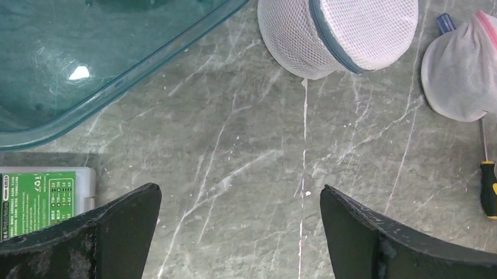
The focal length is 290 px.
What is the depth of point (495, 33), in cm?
39.8
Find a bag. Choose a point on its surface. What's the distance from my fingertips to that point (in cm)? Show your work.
Where the fingertips would meet: at (238, 189), depth: about 14.9 cm
Bag: at (329, 31), depth: about 29.0 cm
Ahead = object depth - fingertip depth = 29.0 - 14.9 = 14.1 cm
Right of the fingertips: about 8.5 cm
Down from the fingertips: about -14.2 cm
Total distance = sqrt(ahead^2 + right^2 + down^2) = sqrt(14.1^2 + 8.5^2 + (-14.2)^2) = 21.7 cm
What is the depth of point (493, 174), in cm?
52.1
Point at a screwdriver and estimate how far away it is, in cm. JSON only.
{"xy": [490, 193], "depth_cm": 51.2}
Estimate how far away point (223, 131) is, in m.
0.379
